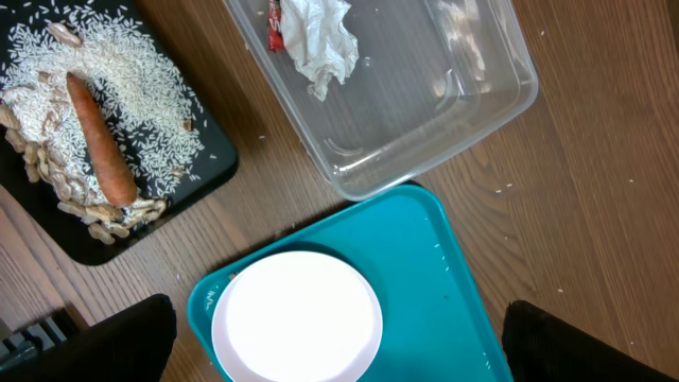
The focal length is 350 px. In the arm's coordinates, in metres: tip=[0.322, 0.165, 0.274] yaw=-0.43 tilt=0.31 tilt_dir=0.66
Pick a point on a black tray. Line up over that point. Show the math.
Black tray: at (65, 227)
Where the gripper would land: (301, 177)
Error right in the image ≈ -0.231 m
Error up in the image ≈ -0.045 m
Image right, in the arm's axes = (cos(yaw), sin(yaw)) = (cos(-0.43), sin(-0.43)) = (0.909, -0.417)
Image up, in the arm's axes = (-sin(yaw), cos(yaw)) = (0.417, 0.909)
Move = error right × image right + error up × image up = -0.231 × (0.909, -0.417) + (-0.045) × (0.417, 0.909) = (-0.229, 0.055) m
New position = tip + move = (0.322, 0.165) + (-0.229, 0.055) = (0.093, 0.220) m
Length of the move = √((-0.229)² + 0.055²) = 0.236 m
Already lined up (within 0.02 m)? 0.236 ≥ 0.02, so no
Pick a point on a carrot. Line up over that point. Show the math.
Carrot: at (111, 170)
Where the gripper would land: (301, 177)
Error right in the image ≈ -0.174 m
Error up in the image ≈ 0.012 m
Image right, in the arm's axes = (cos(yaw), sin(yaw)) = (cos(-0.43), sin(-0.43)) = (0.909, -0.417)
Image up, in the arm's axes = (-sin(yaw), cos(yaw)) = (0.417, 0.909)
Move = error right × image right + error up × image up = -0.174 × (0.909, -0.417) + 0.012 × (0.417, 0.909) = (-0.153, 0.083) m
New position = tip + move = (0.322, 0.165) + (-0.153, 0.083) = (0.169, 0.248) m
Length of the move = √((-0.153)² + 0.083²) = 0.174 m
Already lined up (within 0.02 m)? 0.174 ≥ 0.02, so no
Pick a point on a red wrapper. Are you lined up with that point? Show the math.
Red wrapper: at (277, 46)
Where the gripper would land: (301, 177)
Error right in the image ≈ -0.023 m
Error up in the image ≈ 0.127 m
Image right, in the arm's axes = (cos(yaw), sin(yaw)) = (cos(-0.43), sin(-0.43)) = (0.909, -0.417)
Image up, in the arm's axes = (-sin(yaw), cos(yaw)) = (0.417, 0.909)
Move = error right × image right + error up × image up = -0.023 × (0.909, -0.417) + 0.127 × (0.417, 0.909) = (0.032, 0.125) m
New position = tip + move = (0.322, 0.165) + (0.032, 0.125) = (0.354, 0.290) m
Length of the move = √(0.032² + 0.125²) = 0.129 m
Lined up (within 0.02 m)? 0.129 ≥ 0.02, so no
